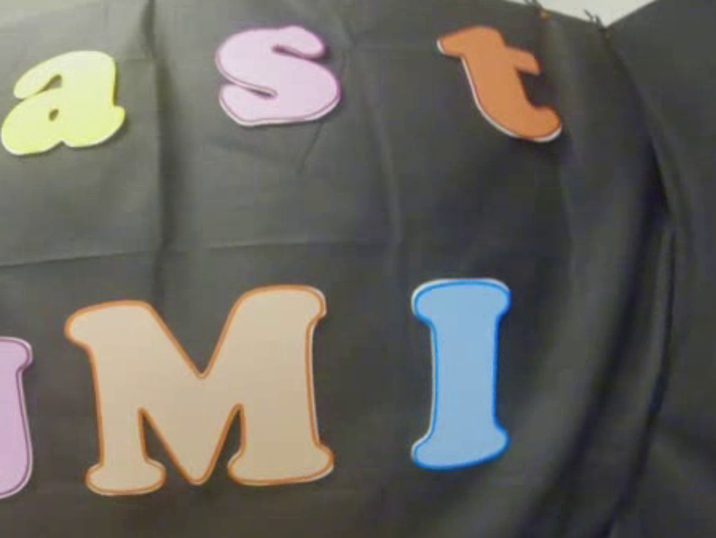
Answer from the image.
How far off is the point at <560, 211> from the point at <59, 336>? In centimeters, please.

About 85.4 cm apart.

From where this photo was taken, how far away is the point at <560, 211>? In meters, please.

Approximately 0.861 m.

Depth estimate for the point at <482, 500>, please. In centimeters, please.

Somewhere near 71.0 cm.

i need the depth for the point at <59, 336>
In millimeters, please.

Around 635 mm.

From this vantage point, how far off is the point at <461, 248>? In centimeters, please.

The point at <461, 248> sits about 79.5 cm away.

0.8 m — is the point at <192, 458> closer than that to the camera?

Yep.

